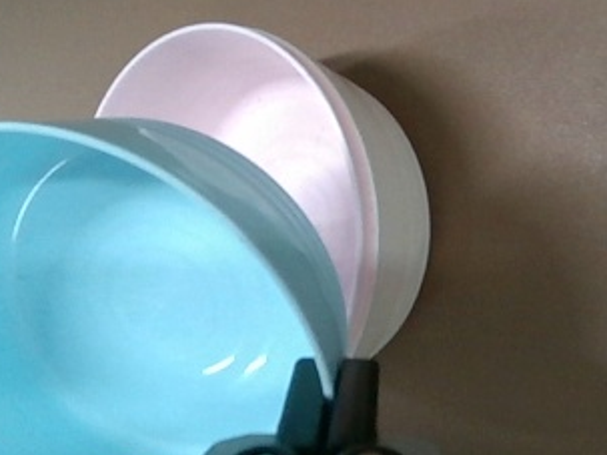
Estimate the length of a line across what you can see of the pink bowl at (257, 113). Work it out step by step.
Physical size ≈ 10.9 cm
Opposite edges: (162, 36), (422, 284)
Size in the image = √((422 - 162)² + (284 - 36)²) = 359 px
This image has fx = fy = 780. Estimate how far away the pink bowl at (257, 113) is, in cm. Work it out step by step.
Distance = focal length · physical size / size in the image = 780 · 10.9 / 359 = 23.7 cm
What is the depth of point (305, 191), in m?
0.252
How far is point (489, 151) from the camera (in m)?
0.232
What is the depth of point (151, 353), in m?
0.196
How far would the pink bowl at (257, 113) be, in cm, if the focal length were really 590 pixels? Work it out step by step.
Distance = focal length · physical size / size in the image = 590 · 10.9 / 359 = 17.9 cm
